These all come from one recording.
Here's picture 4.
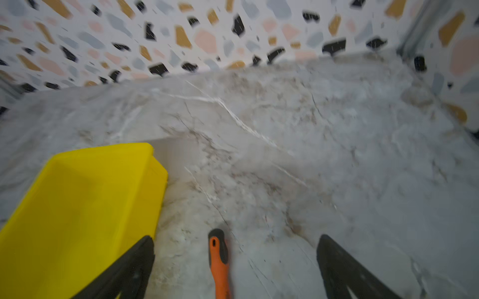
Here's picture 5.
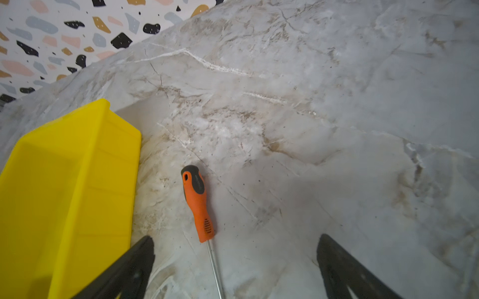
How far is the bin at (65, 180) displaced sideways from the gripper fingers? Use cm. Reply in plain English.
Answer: About 30.4 cm left.
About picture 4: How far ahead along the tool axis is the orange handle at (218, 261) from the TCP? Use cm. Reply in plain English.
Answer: Something like 6.2 cm.
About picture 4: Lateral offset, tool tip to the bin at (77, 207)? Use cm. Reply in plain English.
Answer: Around 27.6 cm left.
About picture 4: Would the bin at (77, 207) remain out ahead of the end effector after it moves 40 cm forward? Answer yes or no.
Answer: No
